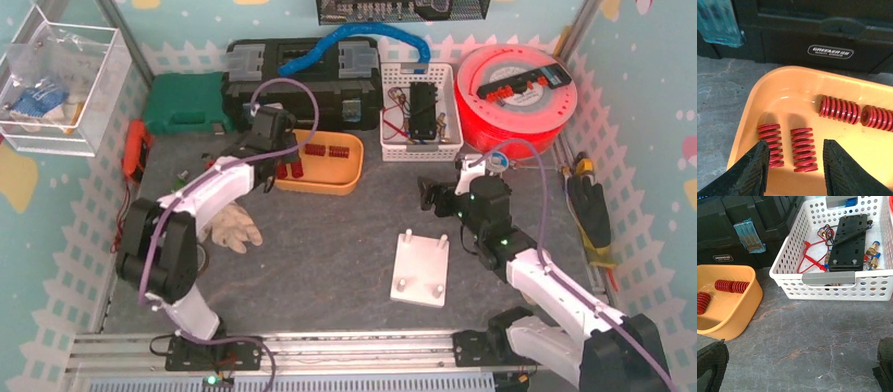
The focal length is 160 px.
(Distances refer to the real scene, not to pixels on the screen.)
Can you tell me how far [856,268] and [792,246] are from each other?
0.144 m

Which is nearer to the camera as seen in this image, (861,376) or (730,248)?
(861,376)

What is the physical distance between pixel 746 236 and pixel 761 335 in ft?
0.669

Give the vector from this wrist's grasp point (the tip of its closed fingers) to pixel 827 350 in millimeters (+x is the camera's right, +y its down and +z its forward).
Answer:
(50, 56, 152)

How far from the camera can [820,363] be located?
23.9cm

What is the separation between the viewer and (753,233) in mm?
323

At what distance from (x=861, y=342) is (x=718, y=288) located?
347 millimetres

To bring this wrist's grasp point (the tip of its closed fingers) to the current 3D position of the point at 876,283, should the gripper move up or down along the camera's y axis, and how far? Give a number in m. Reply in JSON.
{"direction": "up", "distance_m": 0.049}

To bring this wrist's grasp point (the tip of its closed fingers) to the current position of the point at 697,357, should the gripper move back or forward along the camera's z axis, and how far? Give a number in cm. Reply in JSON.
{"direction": "back", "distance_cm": 2.4}

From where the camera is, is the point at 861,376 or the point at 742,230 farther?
the point at 742,230

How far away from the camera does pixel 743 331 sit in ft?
1.050

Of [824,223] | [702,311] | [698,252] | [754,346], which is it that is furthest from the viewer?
[824,223]

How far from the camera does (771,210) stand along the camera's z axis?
294mm

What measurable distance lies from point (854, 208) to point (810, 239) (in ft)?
0.441

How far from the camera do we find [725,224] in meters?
0.323

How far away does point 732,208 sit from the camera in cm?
30.3

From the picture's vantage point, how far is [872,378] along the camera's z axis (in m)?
0.208

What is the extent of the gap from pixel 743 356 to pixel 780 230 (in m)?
0.248

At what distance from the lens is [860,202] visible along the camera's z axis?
39.1 cm

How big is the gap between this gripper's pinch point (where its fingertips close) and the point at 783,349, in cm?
18.8

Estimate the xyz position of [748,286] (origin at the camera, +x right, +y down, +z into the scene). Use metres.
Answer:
(-0.087, -0.013, 0.299)

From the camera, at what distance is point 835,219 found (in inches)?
17.29

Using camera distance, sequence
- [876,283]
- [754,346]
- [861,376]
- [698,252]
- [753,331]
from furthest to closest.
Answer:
[698,252], [753,331], [754,346], [876,283], [861,376]

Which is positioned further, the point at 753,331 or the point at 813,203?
the point at 813,203

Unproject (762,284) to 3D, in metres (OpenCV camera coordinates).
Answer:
(-0.080, -0.025, 0.393)

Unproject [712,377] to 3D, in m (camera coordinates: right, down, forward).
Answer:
(-0.044, 0.044, 0.083)

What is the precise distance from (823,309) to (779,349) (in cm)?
10.6
